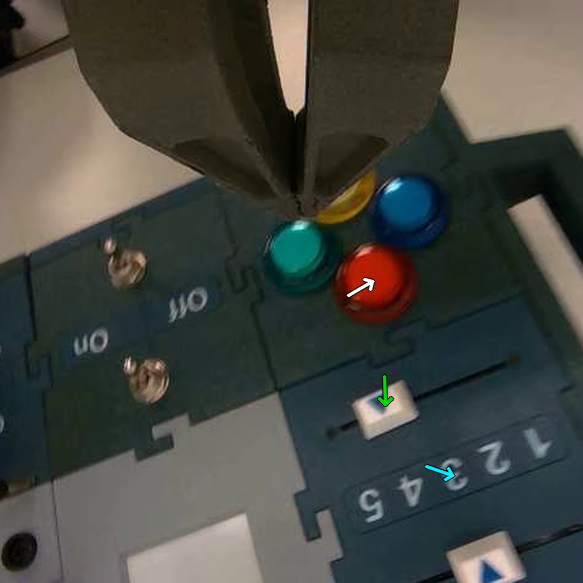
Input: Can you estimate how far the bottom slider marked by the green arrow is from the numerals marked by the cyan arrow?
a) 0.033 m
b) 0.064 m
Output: a)
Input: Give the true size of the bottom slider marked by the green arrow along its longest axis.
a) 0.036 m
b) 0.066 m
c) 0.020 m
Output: c)
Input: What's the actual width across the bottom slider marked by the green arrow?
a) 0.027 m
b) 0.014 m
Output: b)
